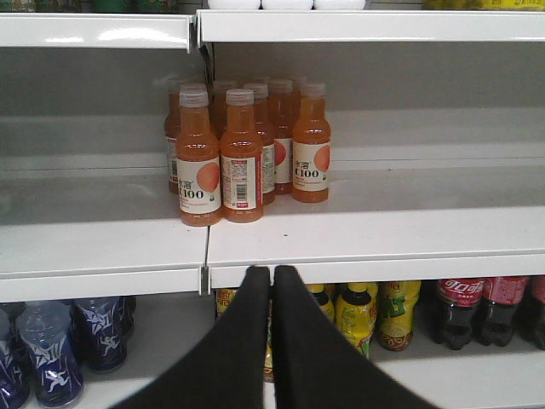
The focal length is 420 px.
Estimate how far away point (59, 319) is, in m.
0.644
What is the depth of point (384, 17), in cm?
43.9
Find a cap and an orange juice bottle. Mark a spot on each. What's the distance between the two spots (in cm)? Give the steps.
Cap: pixel (239, 97), depth ≈ 59.6 cm
Orange juice bottle: pixel (241, 145), depth ≈ 61.1 cm
Difference in the image plane ≈ 6.6 cm
Depth difference = 61.1 - 59.6 = 1.5 cm
Straight-line distance = √(difference in the image plane² + depth difference²) = √(6.6² + 1.5²) = 6.8 cm
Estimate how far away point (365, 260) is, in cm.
56.2
